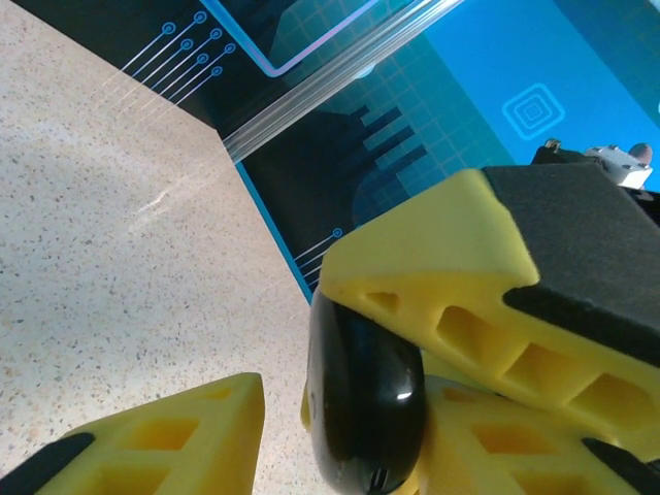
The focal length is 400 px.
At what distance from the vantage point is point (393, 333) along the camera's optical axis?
74 millimetres

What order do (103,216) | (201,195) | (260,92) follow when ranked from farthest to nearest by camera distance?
(260,92)
(201,195)
(103,216)

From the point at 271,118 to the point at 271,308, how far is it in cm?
39.8

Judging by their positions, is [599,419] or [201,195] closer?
[599,419]

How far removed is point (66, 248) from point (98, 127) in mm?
178

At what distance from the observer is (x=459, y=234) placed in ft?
0.224

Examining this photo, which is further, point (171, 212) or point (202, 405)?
point (171, 212)

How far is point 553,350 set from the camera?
0.201 ft

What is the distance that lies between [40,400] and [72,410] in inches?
0.72

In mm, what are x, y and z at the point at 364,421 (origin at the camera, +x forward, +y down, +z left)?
(71, 31, -6)

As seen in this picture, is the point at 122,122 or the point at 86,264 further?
the point at 122,122

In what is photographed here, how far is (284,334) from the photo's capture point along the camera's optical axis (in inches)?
20.40

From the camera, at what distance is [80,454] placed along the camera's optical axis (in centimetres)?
6.0

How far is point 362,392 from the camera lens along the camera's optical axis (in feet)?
0.232

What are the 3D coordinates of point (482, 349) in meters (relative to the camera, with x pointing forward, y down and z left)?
(0.070, 0.018, -0.026)

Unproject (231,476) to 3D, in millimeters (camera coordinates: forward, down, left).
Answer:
(71, 41, 18)

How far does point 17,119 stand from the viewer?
31.2cm

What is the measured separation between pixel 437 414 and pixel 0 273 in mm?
267

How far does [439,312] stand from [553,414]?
0.087 feet

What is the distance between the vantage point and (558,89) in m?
0.641

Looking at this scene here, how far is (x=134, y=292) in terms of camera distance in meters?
0.321

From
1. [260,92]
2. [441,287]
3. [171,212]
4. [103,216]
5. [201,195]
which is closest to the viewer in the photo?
[441,287]

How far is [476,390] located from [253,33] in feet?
2.067
